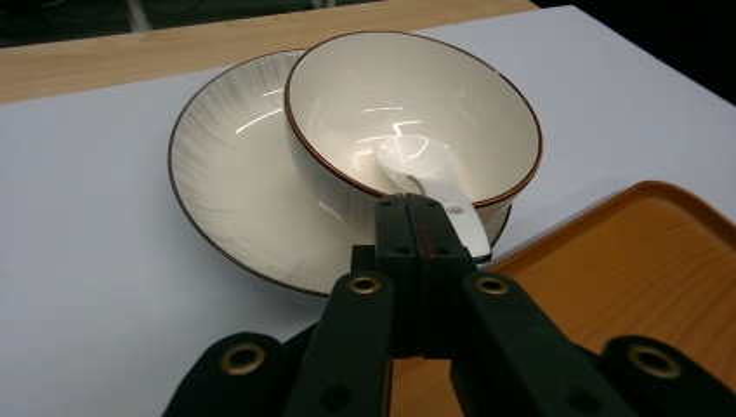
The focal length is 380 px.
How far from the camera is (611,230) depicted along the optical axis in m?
0.234

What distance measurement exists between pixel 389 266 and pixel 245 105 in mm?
183

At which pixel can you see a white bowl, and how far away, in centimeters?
[417,105], 20.8 centimeters

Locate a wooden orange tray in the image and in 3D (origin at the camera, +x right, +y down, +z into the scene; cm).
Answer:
[644,268], at (16.3, 3.5, 22.1)

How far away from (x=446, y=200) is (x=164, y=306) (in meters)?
0.134

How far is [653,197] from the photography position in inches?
10.06

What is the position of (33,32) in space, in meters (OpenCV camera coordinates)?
(-1.134, -0.599, 1.271)

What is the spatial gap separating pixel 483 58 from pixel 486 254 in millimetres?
305

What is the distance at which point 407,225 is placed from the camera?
94 mm

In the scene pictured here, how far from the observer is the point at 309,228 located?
195 millimetres

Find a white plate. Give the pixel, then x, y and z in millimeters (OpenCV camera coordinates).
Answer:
[226,183], at (-75, -14, 199)

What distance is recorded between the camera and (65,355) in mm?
149

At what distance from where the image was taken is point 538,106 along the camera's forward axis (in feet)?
1.023

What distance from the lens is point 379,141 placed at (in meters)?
0.207

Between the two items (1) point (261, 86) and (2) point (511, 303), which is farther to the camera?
(1) point (261, 86)

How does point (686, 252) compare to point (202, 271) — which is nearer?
point (202, 271)

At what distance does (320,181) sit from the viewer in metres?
0.144

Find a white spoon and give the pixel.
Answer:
(426, 179)

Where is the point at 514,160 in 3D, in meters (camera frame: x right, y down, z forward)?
(0.066, -0.022, 0.171)

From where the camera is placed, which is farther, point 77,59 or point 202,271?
point 77,59

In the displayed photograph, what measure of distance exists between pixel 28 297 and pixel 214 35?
26.2cm
